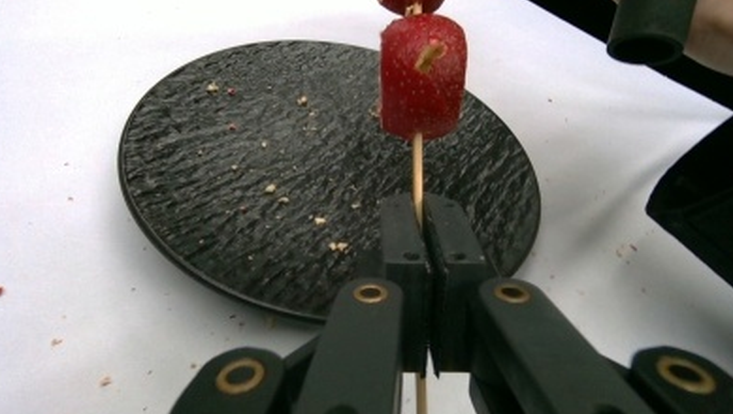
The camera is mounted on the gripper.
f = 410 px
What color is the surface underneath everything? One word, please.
White

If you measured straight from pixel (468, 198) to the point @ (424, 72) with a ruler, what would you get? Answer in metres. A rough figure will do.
around 0.13 meters

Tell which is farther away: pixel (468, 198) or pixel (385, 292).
pixel (468, 198)

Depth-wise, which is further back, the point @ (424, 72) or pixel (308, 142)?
pixel (308, 142)

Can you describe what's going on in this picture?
A dark gripper is holding a thin wooden skewer with shiny red pieces of food on it. Behind it is a round, black, textured plate scattered with crumbs, resting on a white surface. Some dark objects and a bit of skin are visible at the upper right.

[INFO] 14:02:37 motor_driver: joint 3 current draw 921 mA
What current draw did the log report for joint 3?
921 mA

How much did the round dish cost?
The photo can't tell me that.

